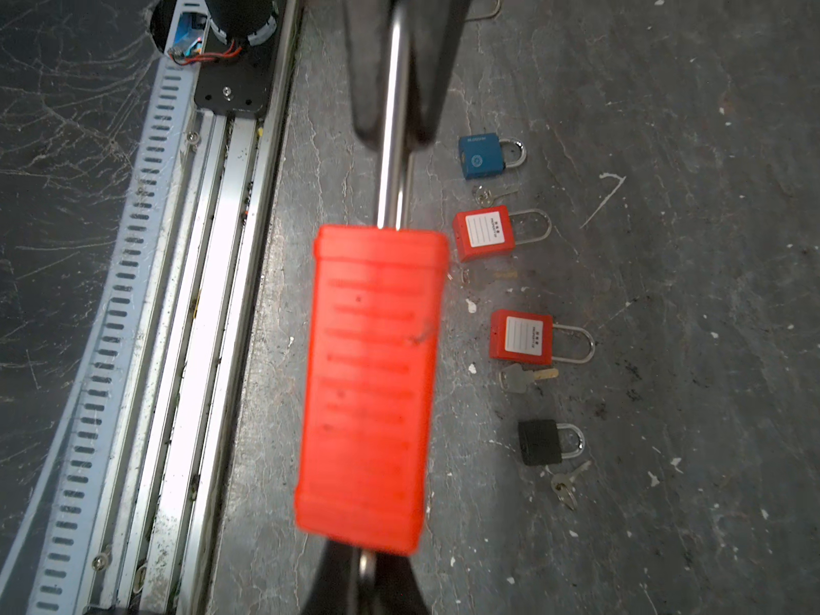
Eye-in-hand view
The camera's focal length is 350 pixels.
Someone who gets it right says the blue padlock is on which side of the gripper in the camera view, left or right? right
If I draw an arrow from the gripper to the blue padlock, does it point right or left? right
